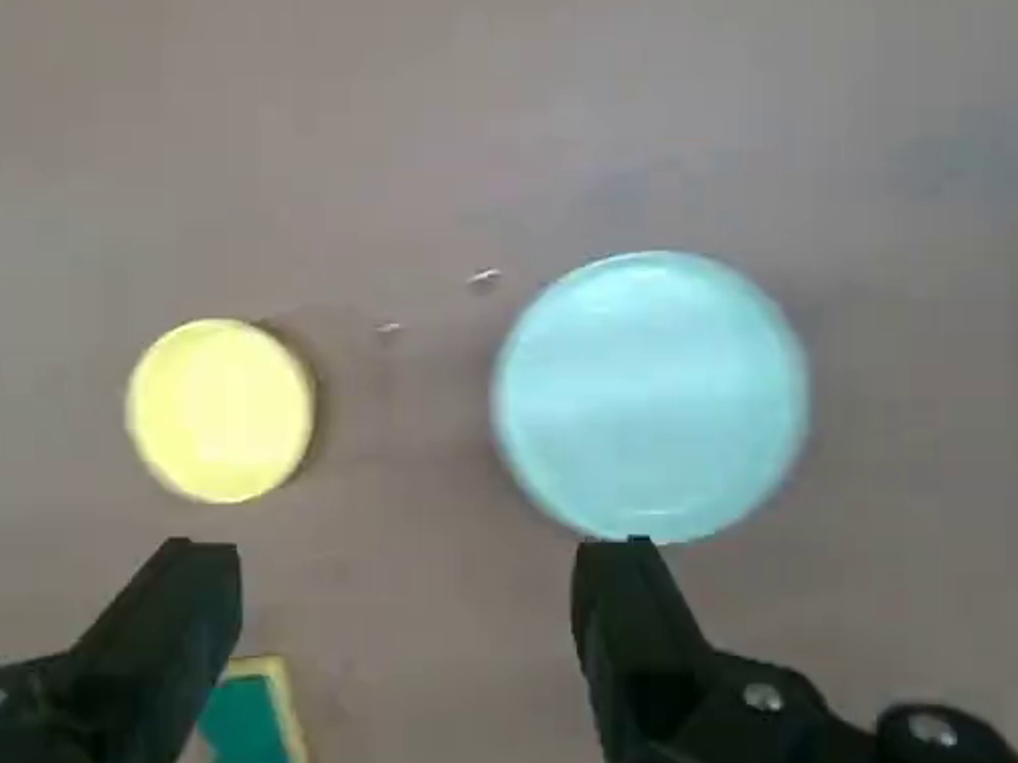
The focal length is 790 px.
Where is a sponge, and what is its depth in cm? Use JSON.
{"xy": [258, 727], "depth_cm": 54.9}
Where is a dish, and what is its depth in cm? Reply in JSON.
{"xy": [223, 409], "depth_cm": 53.6}
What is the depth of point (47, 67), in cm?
53.6
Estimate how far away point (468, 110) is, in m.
0.50
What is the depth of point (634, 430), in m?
0.50
